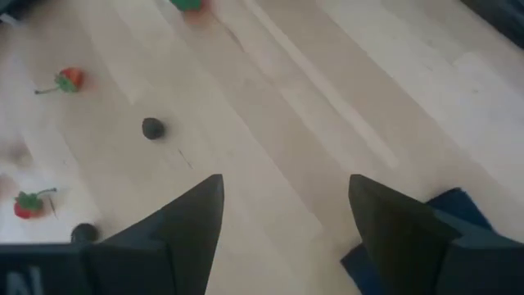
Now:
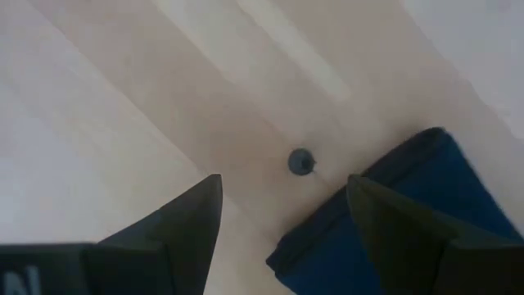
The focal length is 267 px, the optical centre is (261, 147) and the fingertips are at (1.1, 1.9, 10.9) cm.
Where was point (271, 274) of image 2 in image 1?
[342, 270]
